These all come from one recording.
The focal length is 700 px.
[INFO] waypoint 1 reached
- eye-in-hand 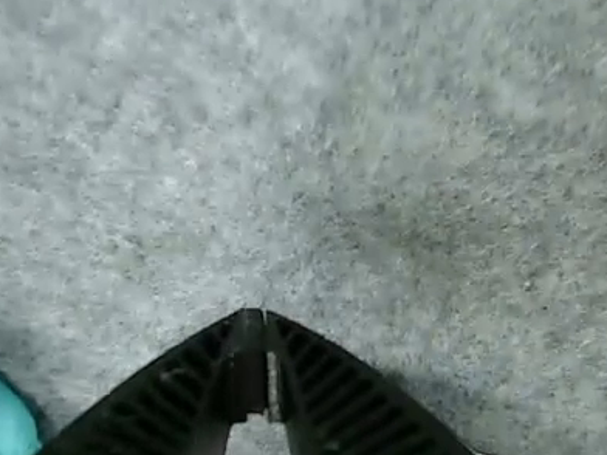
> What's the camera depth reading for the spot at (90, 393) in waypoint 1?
15.5 centimetres
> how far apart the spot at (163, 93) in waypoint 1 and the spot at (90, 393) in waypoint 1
7.0 centimetres
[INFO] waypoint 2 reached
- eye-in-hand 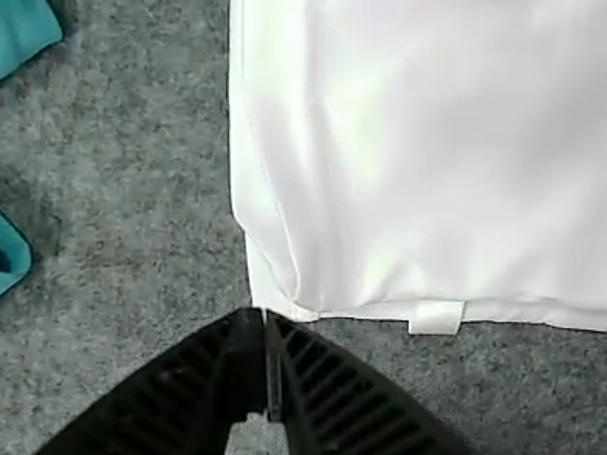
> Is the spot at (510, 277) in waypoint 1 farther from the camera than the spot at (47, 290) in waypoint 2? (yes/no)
no
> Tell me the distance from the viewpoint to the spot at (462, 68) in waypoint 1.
12.8 centimetres
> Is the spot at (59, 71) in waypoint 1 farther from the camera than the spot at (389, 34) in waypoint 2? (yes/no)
no
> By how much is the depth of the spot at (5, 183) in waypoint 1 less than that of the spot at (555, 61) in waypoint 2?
4.6 centimetres
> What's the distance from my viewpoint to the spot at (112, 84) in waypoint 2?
19.0 centimetres
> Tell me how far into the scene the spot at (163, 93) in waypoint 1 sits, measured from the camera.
12.8 centimetres
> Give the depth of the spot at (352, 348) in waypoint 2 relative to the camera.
21.4 centimetres
